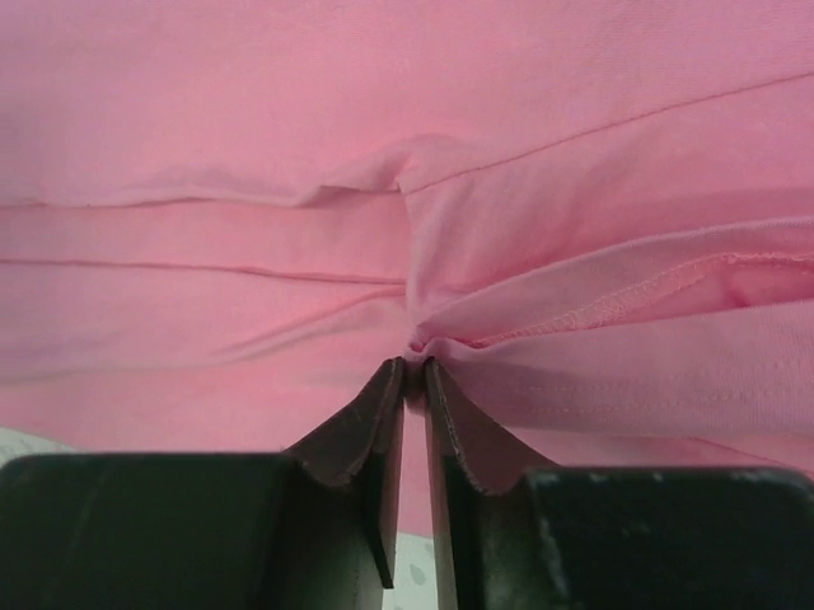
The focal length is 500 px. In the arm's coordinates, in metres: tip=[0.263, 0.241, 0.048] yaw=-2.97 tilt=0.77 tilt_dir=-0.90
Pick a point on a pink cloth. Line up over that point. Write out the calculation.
Pink cloth: at (263, 197)
Spot straight below the gripper: (422, 365)
Gap right in the image ≈ -0.075 m
Gap up in the image ≈ 0.052 m
Image right, in the arm's axes = (cos(yaw), sin(yaw)) = (cos(-2.97), sin(-2.97)) = (-0.985, -0.171)
Image up, in the arm's axes = (-sin(yaw), cos(yaw)) = (0.171, -0.985)
Move = gap right × image right + gap up × image up = -0.075 × (-0.985, -0.171) + 0.052 × (0.171, -0.985) = (0.083, -0.038) m
New position = tip + move = (0.263, 0.241) + (0.083, -0.038) = (0.346, 0.203) m
Distance to move = √(0.083² + (-0.038)²) = 0.091 m
Lined up to begin with (within 0.02 m)? 0.091 ≥ 0.02, so no
